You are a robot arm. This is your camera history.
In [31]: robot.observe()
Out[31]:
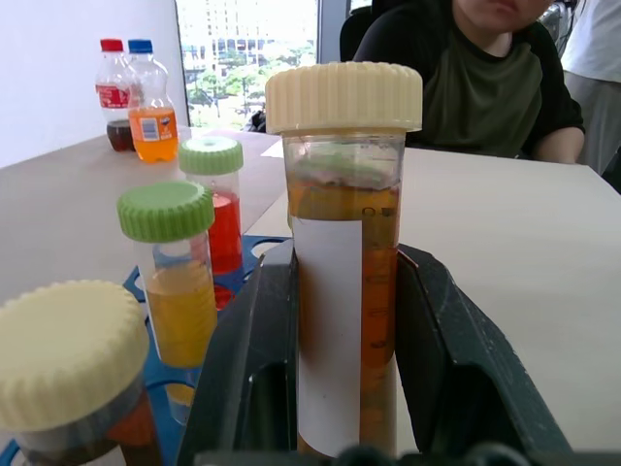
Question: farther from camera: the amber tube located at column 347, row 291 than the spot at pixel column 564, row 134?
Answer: Nope

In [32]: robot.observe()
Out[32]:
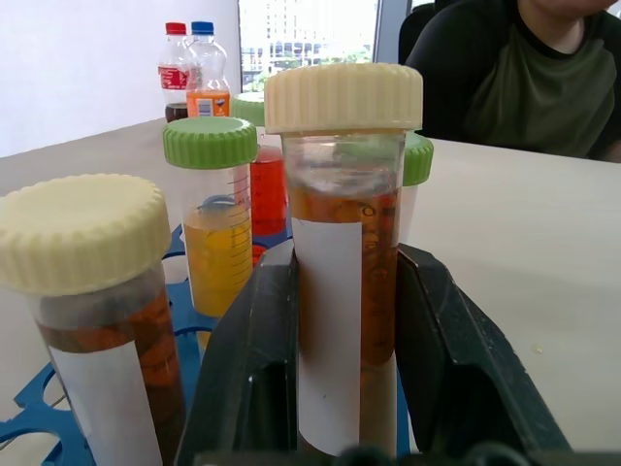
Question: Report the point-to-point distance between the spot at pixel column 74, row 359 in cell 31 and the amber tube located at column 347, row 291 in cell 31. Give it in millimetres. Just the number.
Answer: 58

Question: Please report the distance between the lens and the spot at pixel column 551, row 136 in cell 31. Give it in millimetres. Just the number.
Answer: 859

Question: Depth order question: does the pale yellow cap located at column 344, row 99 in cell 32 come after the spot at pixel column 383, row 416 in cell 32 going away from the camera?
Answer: Nope

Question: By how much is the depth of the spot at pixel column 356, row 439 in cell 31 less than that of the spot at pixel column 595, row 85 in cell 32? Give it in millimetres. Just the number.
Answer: 667

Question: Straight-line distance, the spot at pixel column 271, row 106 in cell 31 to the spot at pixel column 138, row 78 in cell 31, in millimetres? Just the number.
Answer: 560

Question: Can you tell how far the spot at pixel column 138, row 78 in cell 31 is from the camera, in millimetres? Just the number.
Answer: 544

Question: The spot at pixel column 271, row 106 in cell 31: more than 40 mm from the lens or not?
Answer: Yep

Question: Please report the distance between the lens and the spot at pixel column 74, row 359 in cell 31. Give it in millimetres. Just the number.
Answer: 78

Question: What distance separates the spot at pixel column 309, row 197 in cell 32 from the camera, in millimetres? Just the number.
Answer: 77

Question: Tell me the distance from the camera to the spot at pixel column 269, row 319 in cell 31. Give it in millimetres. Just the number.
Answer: 64

